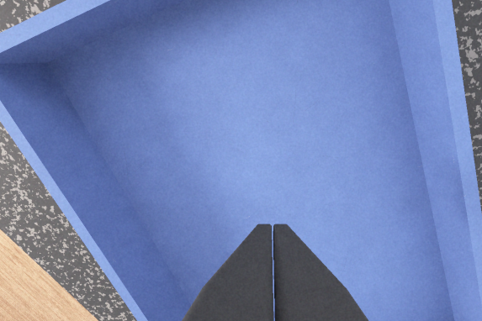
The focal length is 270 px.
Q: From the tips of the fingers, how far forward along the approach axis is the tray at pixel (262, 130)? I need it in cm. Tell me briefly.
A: Roughly 7.5 cm ahead of the tips.
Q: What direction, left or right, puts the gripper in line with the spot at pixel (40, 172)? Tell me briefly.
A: Left.
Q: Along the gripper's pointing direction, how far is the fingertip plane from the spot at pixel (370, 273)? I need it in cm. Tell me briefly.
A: 7.3 cm ahead.
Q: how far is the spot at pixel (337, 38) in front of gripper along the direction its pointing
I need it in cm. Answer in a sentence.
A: The spot at pixel (337, 38) is 7.3 cm ahead.
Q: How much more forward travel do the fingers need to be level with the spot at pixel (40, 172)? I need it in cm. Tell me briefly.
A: 3.7 cm more.
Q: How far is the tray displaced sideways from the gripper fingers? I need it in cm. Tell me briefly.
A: From here, 0.5 cm to the left.
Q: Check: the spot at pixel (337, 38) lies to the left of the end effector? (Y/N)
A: N
